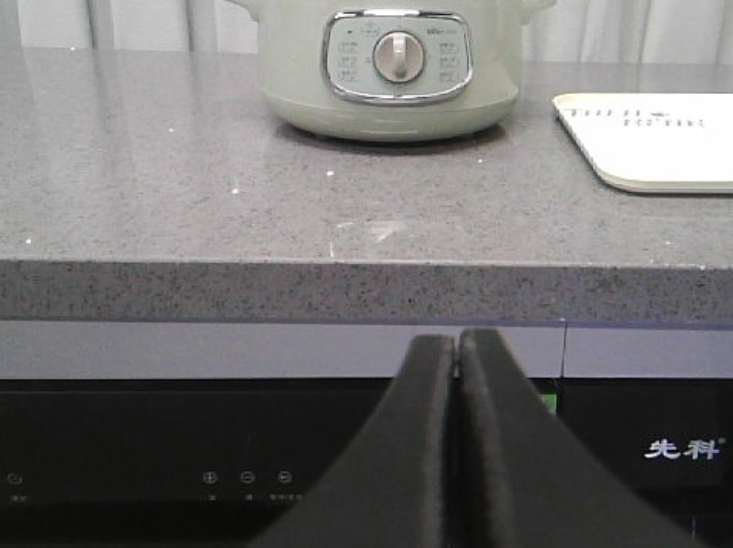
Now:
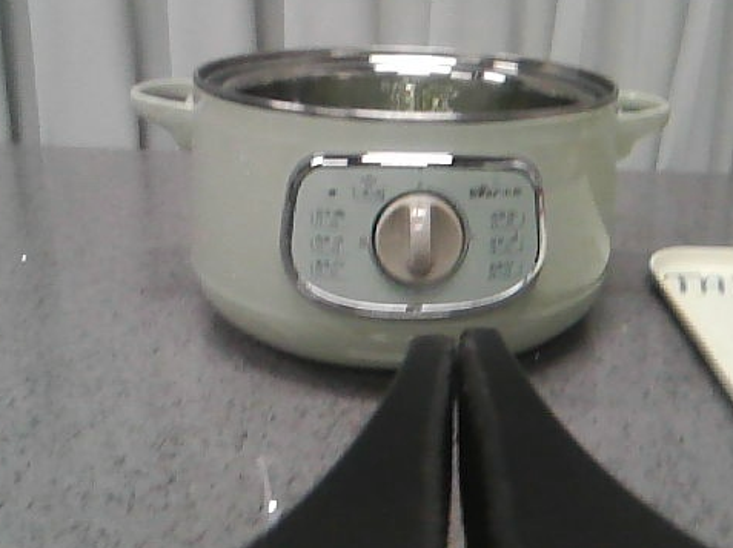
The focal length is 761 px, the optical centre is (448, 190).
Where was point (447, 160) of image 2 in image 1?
[414, 13]
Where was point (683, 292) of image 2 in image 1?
[573, 116]
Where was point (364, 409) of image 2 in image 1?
[372, 158]
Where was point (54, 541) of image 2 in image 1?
[220, 195]
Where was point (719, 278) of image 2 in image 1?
[598, 109]
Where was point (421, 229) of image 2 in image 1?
[400, 51]
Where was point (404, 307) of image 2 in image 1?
[392, 97]
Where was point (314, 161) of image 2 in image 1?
[337, 15]
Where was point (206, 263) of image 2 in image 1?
[274, 84]
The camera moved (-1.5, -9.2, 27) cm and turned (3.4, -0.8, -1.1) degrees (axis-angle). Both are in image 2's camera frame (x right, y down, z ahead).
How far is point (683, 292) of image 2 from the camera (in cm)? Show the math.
In image 1: (573, 116)
Lens distortion: small
Without the rotation = (573, 116) rotated by (-3.4, 0.8, 1.1) degrees = (584, 164)
Parallax in y = 164 - 292 = -128 px
Pixels from centre = 164 - 190 = -26 px
Depth = (focal length × move down - pixels from centre × move ahead) / parallax = (761 × (-9.2) - (-26) × 27) / (-128) = (-7001.2 - (-702)) / (-128) = -6299.2 / (-128) = 49.2 cm
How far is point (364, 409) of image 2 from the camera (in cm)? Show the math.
In image 1: (372, 158)
Lens distortion: small
Without the rotation = (372, 158) rotated by (-3.4, 0.8, 1.1) degrees = (383, 202)
Parallax in y = 202 - 409 = -207 px
Pixels from centre = 202 - 190 = 12 px
Depth = (focal length × move down - pixels from centre × move ahead) / parallax = (761 × (-9.2) - 12 × 27) / (-207) = (-7001.2 - 324) / (-207) = -7325.2 / (-207) = 35.4 cm
